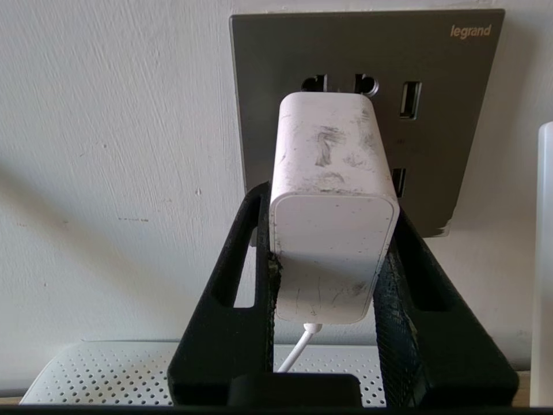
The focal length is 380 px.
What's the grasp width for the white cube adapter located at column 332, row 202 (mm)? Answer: The white cube adapter located at column 332, row 202: about 30 millimeters.
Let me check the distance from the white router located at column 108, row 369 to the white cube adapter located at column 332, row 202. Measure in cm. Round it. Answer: 16 centimeters
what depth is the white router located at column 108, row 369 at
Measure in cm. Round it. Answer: Looks like 19 centimeters.
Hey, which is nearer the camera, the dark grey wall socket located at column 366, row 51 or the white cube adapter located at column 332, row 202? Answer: The white cube adapter is the nearer one.
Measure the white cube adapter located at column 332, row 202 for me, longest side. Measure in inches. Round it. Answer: I'd guess 3 inches.
